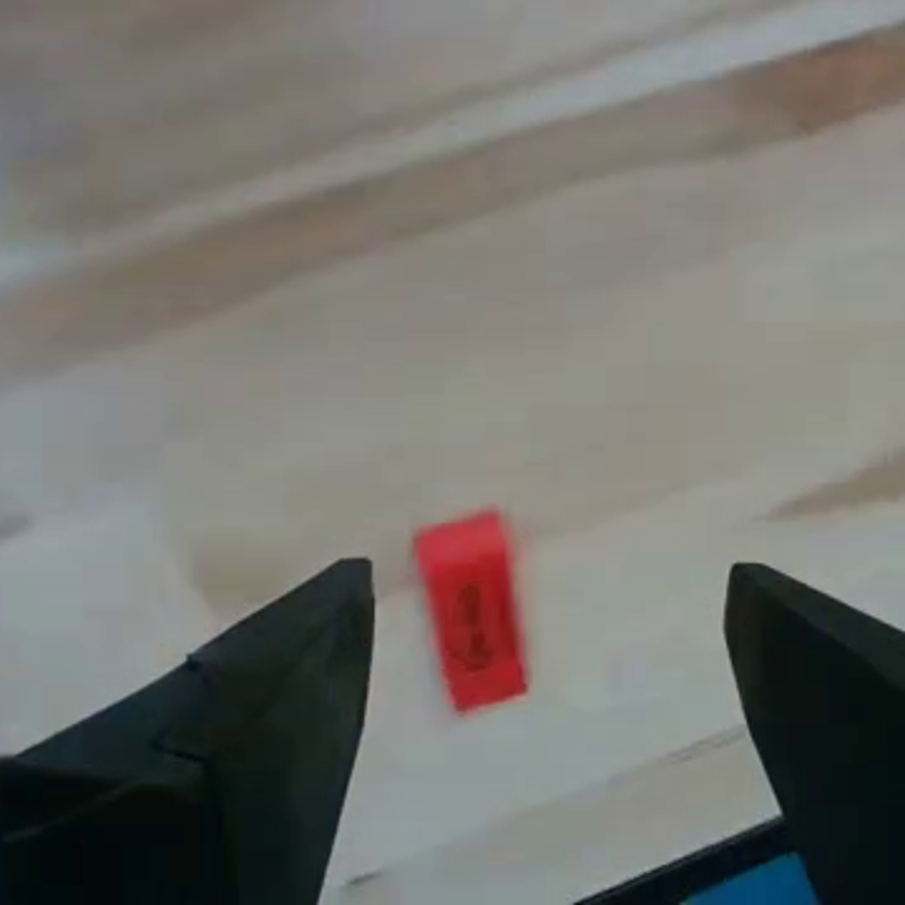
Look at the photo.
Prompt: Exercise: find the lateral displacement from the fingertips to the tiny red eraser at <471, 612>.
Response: 15 mm left

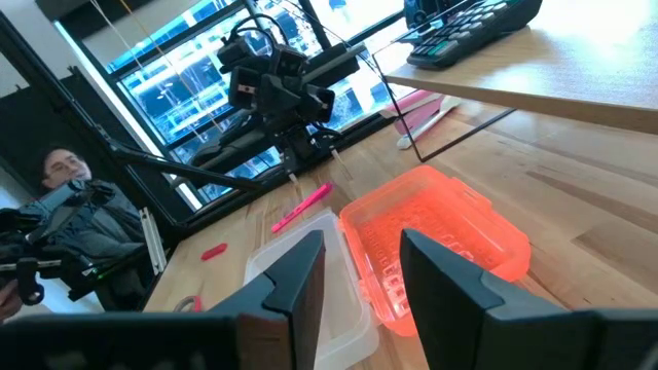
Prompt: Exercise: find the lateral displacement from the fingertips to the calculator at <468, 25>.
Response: 127 mm right

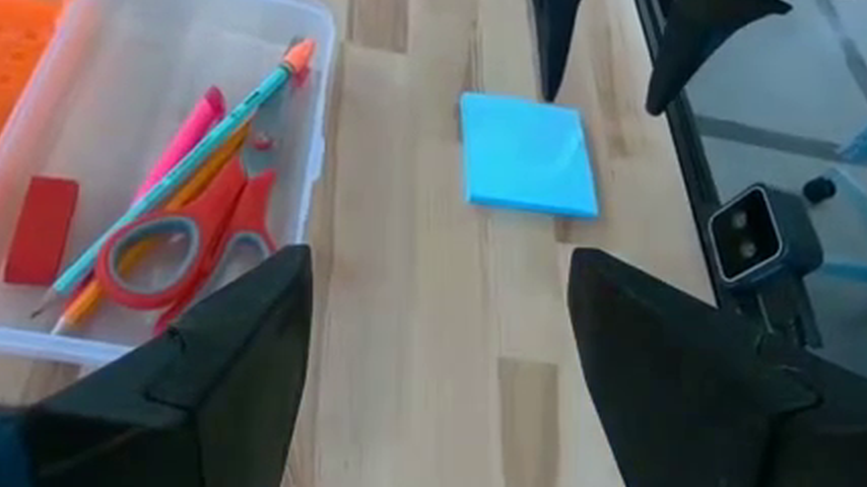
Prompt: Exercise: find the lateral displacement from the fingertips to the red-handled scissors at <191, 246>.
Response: 98 mm left

